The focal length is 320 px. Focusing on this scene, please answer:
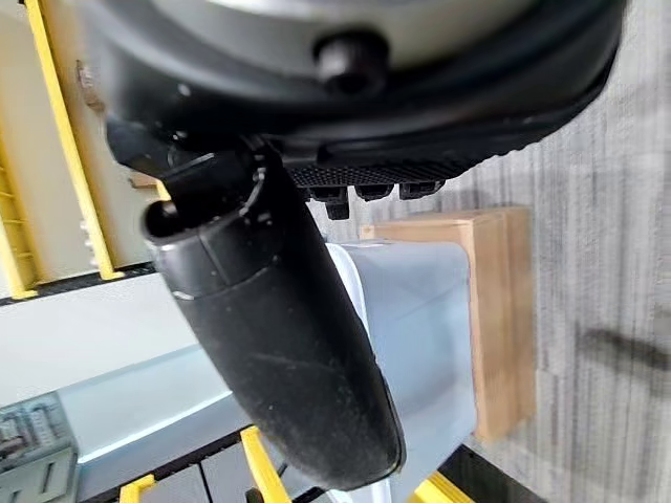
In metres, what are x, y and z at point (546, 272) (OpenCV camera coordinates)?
(0.422, 0.021, 0.635)

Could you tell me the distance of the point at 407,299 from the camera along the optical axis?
1.730ft

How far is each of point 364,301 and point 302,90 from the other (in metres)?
0.42

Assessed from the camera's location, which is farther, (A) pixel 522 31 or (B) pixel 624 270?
(B) pixel 624 270

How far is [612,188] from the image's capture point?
51.0 centimetres

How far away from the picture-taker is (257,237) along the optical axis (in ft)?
0.20

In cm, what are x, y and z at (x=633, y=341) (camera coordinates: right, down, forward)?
(51.2, 13.6, 54.1)

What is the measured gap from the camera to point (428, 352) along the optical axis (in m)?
0.58

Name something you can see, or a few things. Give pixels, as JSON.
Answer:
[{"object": "box wall", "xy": [420, 315]}]

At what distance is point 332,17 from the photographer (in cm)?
4.1

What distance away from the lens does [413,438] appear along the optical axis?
22.57 inches

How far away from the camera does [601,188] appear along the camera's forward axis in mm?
523

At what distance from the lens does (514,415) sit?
2.358ft

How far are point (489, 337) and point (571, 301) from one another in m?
0.17

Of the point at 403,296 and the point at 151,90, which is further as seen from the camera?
the point at 403,296

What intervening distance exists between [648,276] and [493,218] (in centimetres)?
24.8

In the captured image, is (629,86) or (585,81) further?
(629,86)

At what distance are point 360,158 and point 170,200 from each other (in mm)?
43
